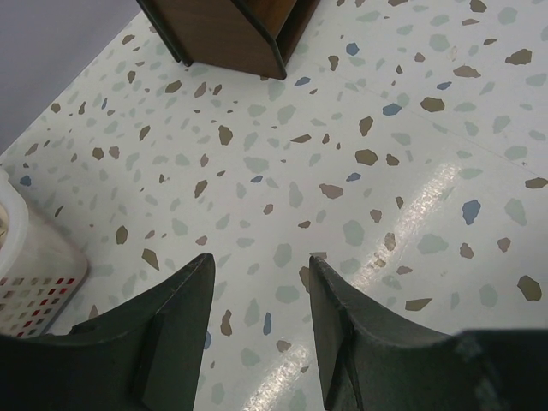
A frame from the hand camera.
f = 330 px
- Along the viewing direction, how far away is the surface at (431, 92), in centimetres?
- 28.1cm or so.
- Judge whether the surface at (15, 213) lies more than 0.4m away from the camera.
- No.
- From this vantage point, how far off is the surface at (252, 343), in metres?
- Approximately 0.252m.
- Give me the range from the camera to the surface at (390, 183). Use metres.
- 0.264m, roughly.
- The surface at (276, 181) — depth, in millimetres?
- Depth: 294mm.
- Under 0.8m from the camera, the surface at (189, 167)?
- Yes.
